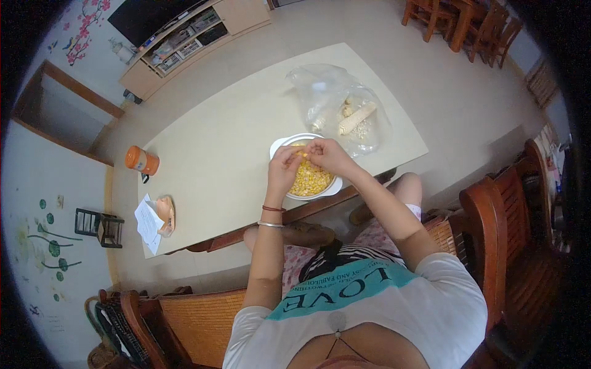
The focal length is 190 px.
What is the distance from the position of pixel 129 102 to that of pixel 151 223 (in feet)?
7.40

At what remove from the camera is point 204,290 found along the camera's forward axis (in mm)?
1100

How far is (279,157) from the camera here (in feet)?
1.35

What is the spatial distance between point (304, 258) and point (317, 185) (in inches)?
10.05

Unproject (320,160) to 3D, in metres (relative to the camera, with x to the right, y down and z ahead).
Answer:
(0.066, -0.066, 0.393)

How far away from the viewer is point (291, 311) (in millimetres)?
254

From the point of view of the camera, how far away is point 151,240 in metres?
0.66

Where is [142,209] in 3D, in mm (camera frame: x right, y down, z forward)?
(-693, 84, 692)

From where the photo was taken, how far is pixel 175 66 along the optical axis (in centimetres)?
164.2

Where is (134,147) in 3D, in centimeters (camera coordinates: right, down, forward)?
(-68.4, -19.3, 61.1)

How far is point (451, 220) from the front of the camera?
1.716ft

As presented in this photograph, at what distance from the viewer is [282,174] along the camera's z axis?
40.6cm

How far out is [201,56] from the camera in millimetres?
1577

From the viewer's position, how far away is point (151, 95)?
5.342ft
